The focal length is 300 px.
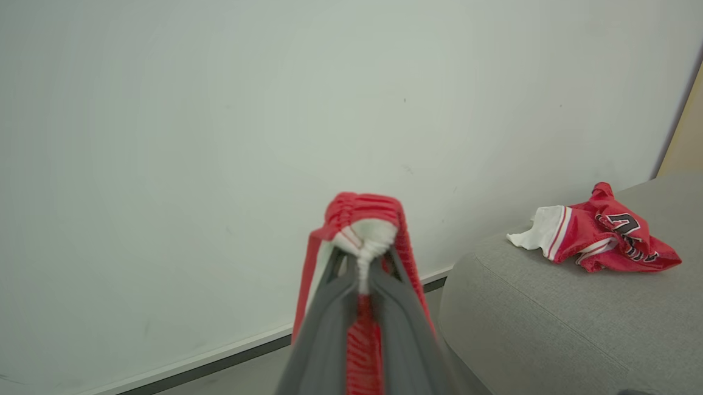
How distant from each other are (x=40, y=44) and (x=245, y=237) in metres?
0.432

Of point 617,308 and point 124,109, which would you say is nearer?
point 617,308

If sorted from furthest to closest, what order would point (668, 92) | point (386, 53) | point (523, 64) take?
1. point (668, 92)
2. point (523, 64)
3. point (386, 53)

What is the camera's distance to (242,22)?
0.492 meters

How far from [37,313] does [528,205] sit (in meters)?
1.304

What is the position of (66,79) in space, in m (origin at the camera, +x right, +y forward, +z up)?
(-0.416, 0.427, 0.173)

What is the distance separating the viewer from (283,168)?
612 millimetres

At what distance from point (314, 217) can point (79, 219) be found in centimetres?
42.5

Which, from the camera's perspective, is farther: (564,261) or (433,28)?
(433,28)

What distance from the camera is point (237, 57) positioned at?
507mm

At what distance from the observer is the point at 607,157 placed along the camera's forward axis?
1.099 metres

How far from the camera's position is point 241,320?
2.317 feet

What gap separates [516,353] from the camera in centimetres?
47.2

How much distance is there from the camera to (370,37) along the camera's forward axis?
584mm

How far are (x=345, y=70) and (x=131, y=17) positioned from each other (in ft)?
1.134

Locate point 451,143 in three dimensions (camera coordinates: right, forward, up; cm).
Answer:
(25.8, 76.7, 13.8)

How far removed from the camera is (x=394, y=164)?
72.1cm

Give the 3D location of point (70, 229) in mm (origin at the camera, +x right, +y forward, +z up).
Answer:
(-483, 496, -54)

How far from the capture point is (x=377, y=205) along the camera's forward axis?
4.04 inches

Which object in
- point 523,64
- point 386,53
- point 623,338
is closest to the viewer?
point 623,338

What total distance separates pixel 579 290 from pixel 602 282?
0.042 meters

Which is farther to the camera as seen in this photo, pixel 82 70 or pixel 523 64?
pixel 523 64

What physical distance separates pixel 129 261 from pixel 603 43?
1336 millimetres
